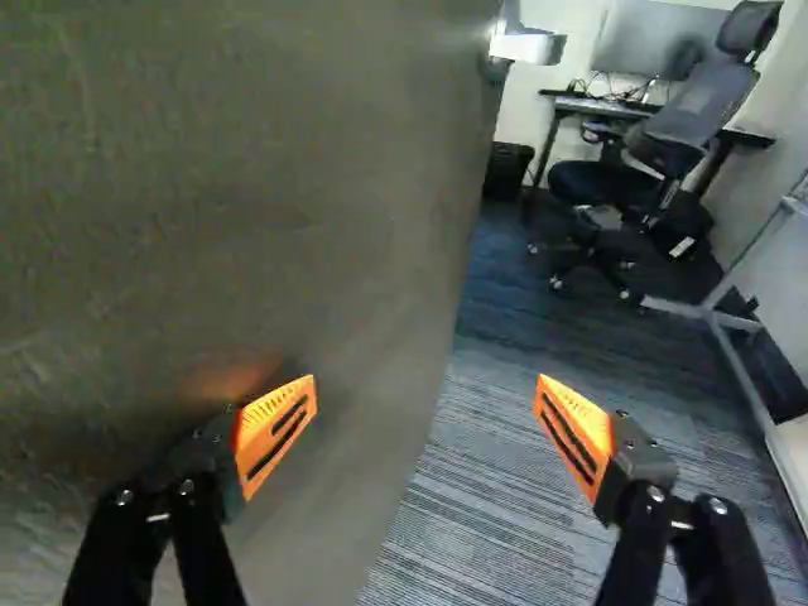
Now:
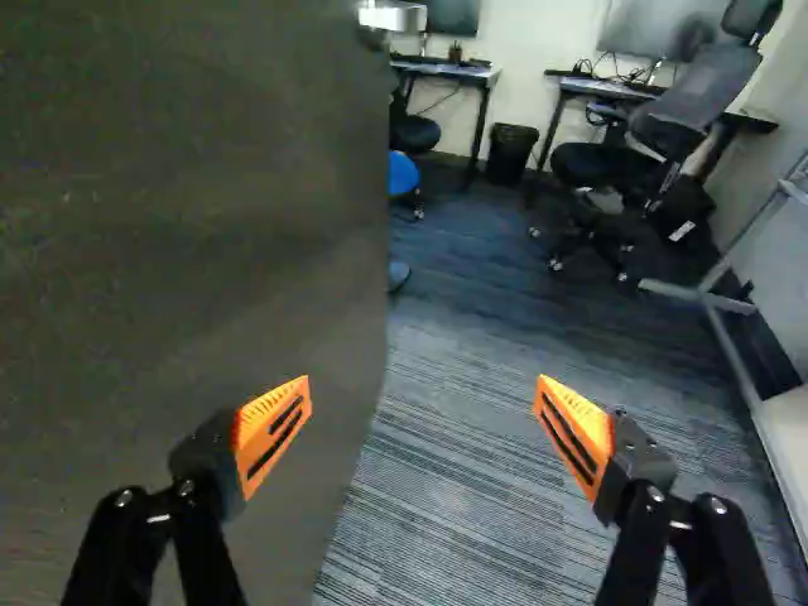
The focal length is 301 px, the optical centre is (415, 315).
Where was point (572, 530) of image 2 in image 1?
[582, 575]
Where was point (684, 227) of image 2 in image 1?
[684, 243]
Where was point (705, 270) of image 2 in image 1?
[708, 287]
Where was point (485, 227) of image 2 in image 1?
[483, 245]
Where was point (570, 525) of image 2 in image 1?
[579, 570]
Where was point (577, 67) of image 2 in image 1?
[571, 87]
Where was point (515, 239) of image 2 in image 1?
[514, 256]
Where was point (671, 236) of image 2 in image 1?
[671, 252]
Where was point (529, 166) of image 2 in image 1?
[525, 183]
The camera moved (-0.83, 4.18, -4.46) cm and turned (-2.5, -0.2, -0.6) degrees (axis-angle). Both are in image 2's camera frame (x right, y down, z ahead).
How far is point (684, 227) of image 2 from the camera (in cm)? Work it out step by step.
Same point in image 1: (684, 243)
Lens distortion: small
With the camera's turn undone = (684, 243) rotated by (2.5, 0.2, 0.6) degrees = (690, 232)
Shift in x = 690 - 684 = 6 px, too small to triangulate
Depth by eye ≈ 191.9 cm
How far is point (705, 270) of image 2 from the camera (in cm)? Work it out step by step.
Same point in image 1: (708, 287)
Lens distortion: small
With the camera's turn undone = (708, 287) rotated by (2.5, 0.2, 0.6) degrees = (712, 277)
Shift in x = 712 - 705 = 7 px, too small to triangulate
Depth by eye ≈ 180.9 cm
